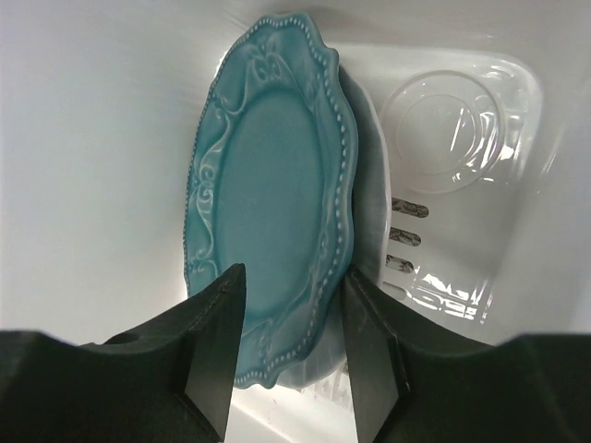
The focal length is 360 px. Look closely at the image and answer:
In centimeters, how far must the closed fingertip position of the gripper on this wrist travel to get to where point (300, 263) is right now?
3.4

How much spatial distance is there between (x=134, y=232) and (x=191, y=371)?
0.278 m

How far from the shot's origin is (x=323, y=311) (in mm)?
133

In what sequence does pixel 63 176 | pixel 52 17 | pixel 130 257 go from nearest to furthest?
pixel 52 17 < pixel 63 176 < pixel 130 257

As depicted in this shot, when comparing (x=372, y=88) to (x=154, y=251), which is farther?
(x=154, y=251)

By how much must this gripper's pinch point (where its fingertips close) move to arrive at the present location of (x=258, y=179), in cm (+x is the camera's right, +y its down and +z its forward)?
(-2.0, -4.6, 6.0)

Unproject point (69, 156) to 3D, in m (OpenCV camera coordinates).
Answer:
(-0.155, -0.048, 0.247)

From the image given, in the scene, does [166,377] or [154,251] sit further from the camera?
[154,251]

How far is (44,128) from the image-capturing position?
0.227 meters

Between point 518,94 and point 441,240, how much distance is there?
0.097 meters

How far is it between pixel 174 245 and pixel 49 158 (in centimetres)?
15.0

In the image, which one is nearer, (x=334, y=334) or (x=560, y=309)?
(x=334, y=334)

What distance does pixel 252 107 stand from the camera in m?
0.209

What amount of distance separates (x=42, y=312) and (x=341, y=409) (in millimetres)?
240

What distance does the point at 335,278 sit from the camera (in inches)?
5.10

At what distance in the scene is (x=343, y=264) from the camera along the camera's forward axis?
0.419ft

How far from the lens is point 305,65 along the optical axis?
0.154 meters

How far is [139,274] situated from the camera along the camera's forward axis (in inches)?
13.52

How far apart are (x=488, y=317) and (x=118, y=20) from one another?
30.6 centimetres

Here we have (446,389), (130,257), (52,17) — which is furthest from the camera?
(130,257)

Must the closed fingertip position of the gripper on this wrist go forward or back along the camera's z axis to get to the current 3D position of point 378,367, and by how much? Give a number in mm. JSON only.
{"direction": "back", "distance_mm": 70}

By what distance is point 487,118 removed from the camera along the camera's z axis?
21.8 cm

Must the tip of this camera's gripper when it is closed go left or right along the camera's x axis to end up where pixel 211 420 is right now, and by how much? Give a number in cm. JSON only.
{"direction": "left", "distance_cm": 1.9}

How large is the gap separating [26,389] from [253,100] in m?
0.194

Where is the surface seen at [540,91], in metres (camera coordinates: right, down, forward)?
(0.139, -0.076, 0.204)

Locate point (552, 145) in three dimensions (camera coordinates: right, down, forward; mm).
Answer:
(146, -46, 203)

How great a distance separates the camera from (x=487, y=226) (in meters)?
0.225
